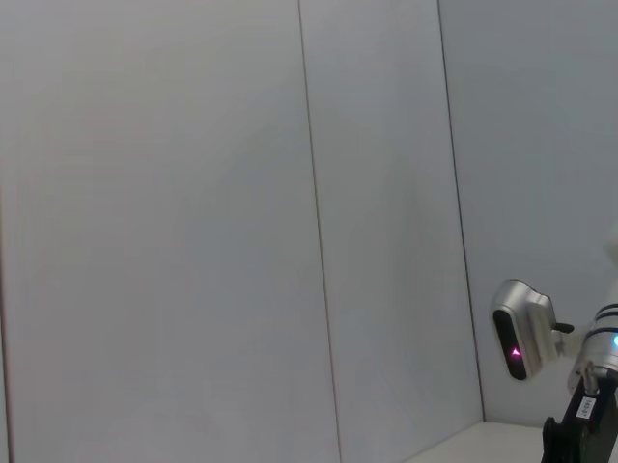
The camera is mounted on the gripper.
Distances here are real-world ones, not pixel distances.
The distance separating the spot at x=545, y=19 and the spot at x=400, y=362 is roughly 57.2 cm.
The camera sees the spot at x=545, y=19 at a depth of 91.9 cm.
From the lens, the spot at x=279, y=300 is about 67.7 cm away.
The estimated depth of the spot at x=172, y=74 from the camera is 60.0 cm.
